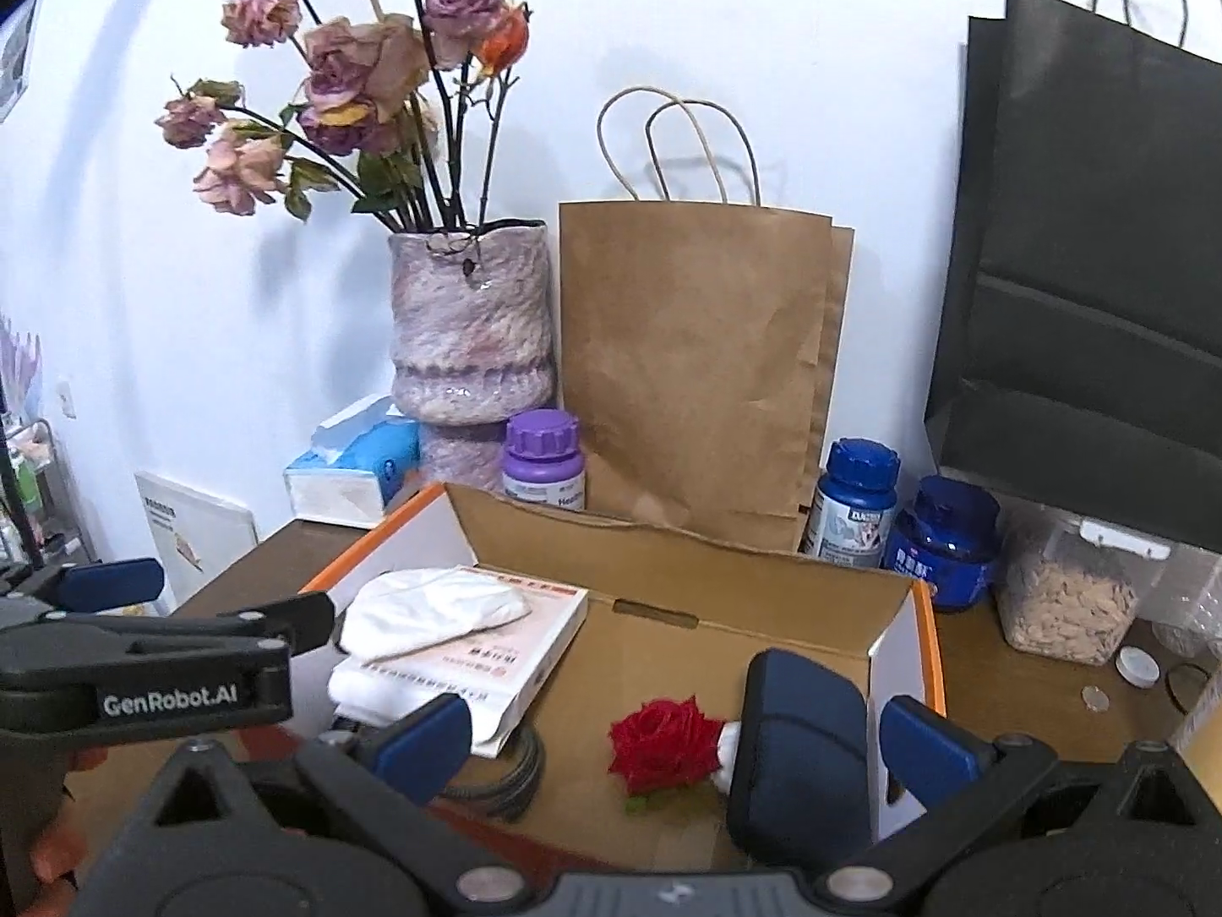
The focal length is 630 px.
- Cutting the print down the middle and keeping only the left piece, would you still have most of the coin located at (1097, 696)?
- No
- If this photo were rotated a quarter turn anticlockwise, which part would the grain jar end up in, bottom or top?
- Top
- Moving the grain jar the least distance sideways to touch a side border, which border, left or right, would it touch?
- Right
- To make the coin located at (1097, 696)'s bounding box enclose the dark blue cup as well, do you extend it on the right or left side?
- Left
